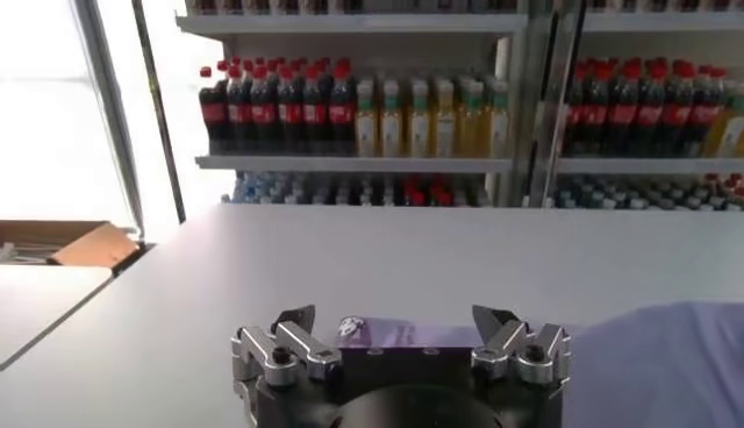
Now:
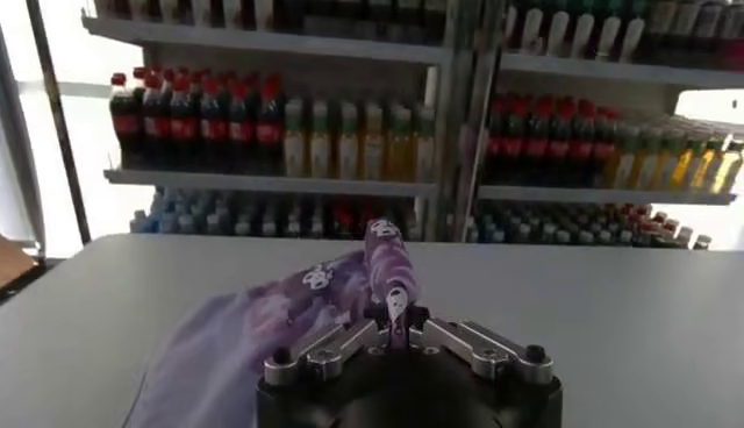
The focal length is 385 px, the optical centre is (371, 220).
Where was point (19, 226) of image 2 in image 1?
[124, 213]
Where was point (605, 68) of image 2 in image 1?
[709, 18]
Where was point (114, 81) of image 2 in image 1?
[202, 74]
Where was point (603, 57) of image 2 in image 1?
[707, 6]
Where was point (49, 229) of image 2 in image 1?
[146, 218]
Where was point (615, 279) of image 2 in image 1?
[730, 246]
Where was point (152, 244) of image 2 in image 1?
[250, 215]
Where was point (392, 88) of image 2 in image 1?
[461, 64]
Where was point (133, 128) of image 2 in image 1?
[219, 116]
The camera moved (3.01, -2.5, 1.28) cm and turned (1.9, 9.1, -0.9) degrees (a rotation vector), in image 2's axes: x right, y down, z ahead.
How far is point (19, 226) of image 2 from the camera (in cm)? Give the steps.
Match in image 1: (124, 213)
Lens distortion: small
Without the rotation = (124, 213) rotated by (-1.9, -9.1, 0.9) degrees = (27, 221)
Disparity in x = 27 − 19 = 8 px, too small to triangulate
Depth ≈ 173.6 cm
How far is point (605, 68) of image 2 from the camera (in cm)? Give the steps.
Match in image 1: (709, 18)
Lens distortion: small
Without the rotation = (709, 18) rotated by (-1.9, -9.1, 0.9) degrees = (612, 60)
Disparity in y = 60 − 68 = -8 px, too small to triangulate
Depth ≈ 104.3 cm
